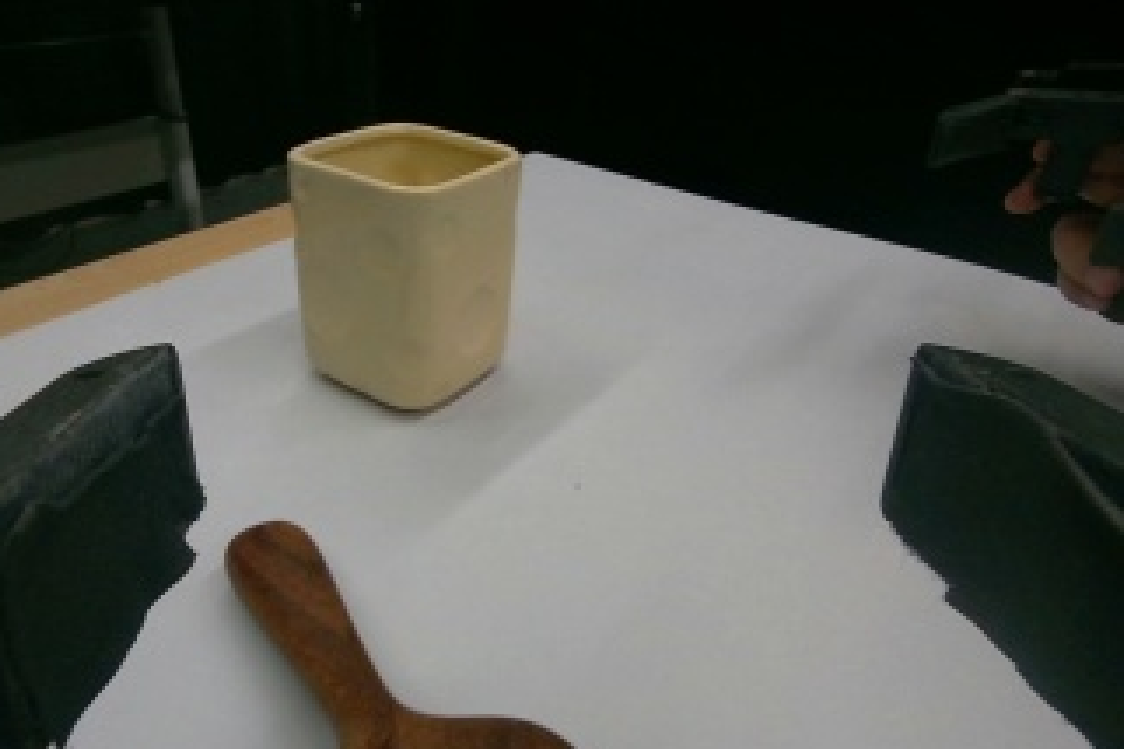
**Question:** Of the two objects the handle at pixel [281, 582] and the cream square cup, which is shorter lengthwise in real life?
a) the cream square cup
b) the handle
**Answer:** b)

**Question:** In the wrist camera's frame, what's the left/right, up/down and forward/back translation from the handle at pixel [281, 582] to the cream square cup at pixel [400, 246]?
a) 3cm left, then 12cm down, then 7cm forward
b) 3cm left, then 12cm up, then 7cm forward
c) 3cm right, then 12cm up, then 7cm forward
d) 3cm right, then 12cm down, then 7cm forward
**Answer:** c)

